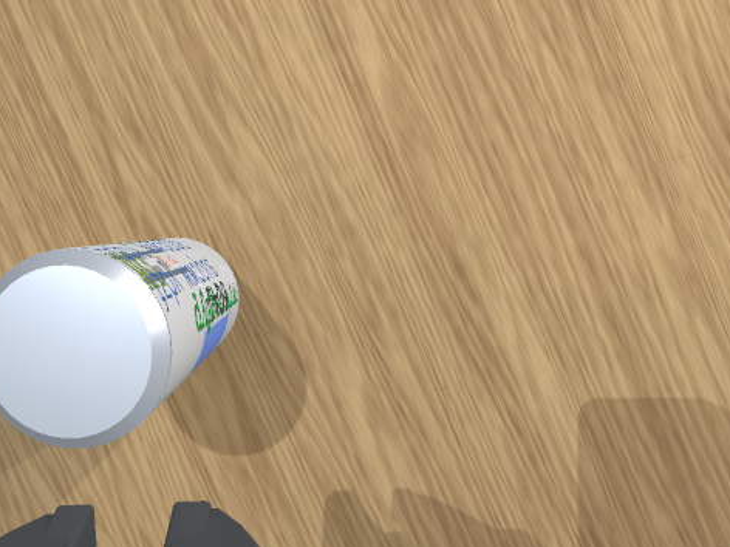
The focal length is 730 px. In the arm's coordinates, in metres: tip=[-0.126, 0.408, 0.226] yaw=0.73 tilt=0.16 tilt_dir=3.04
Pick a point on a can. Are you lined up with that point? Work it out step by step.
Can: pixel (101, 336)
Going straight down, the gripper lands at: (257, 345)
Offset right in the image ~ -0.024 m
Offset up in the image ~ 0.026 m
Image right, in the arm's axes = (cos(yaw), sin(yaw)) = (cos(0.73), sin(0.73)) = (0.745, 0.667)
Image up, in the arm's axes = (-sin(yaw), cos(yaw)) = (-0.667, 0.745)
Move = offset right * image right + offset up * image up = -0.024 * (0.745, 0.667) + 0.026 * (-0.667, 0.745) = (-0.035, 0.003) m
New position = tip + move = (-0.126, 0.408) + (-0.035, 0.003) = (-0.161, 0.411) m
Length of the move = sqrt((-0.035)**2 + 0.003**2) = 0.035 m
Lined up (within 0.02 m)? 0.035 >= 0.02, so no
